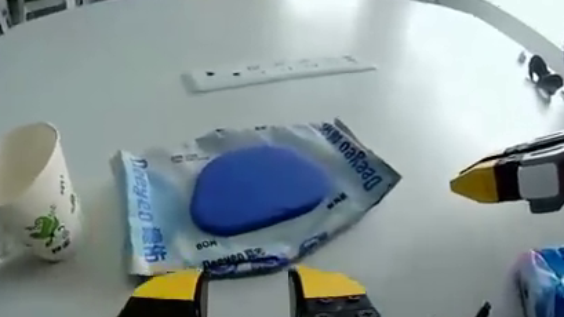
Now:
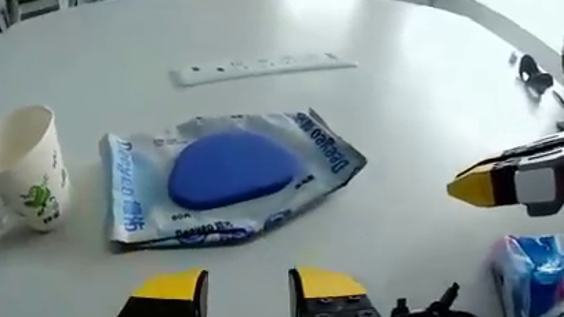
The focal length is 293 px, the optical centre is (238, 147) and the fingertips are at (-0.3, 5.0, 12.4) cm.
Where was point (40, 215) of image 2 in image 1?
[48, 246]
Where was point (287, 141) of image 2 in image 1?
[314, 155]
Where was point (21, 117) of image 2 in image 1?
[23, 137]
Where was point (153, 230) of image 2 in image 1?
[177, 261]
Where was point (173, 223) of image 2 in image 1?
[198, 253]
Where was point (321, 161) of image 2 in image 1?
[353, 177]
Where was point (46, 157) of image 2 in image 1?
[52, 183]
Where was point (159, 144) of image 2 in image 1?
[177, 160]
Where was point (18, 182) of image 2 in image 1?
[22, 214]
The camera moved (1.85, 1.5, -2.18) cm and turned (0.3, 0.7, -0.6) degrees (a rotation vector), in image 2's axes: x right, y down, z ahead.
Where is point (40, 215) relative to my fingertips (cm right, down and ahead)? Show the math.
In image 1: (48, 246)
Lens distortion: too large to triangulate
Depth: about 17.6 cm
Right of the camera: about -14.6 cm
Down from the camera: about 5.0 cm
From the fingertips = (right, down, depth) - fingertips = (-14.6, 5.0, 17.6) - (-0.3, 5.0, 12.4) = (-14.3, 0.0, 5.2) cm
Would the fingertips close on that exact spot? no
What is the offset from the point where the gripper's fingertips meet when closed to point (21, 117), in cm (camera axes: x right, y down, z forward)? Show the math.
In image 1: (23, 137)
Lens distortion: too large to triangulate
Depth: about 18.1 cm
Right of the camera: about -16.9 cm
Down from the camera: about -2.3 cm
From the fingertips = (right, down, depth) - fingertips = (-16.9, -2.3, 18.1) - (-0.3, 5.0, 12.4) = (-16.6, -7.3, 5.7) cm
Would the fingertips close on that exact spot? no
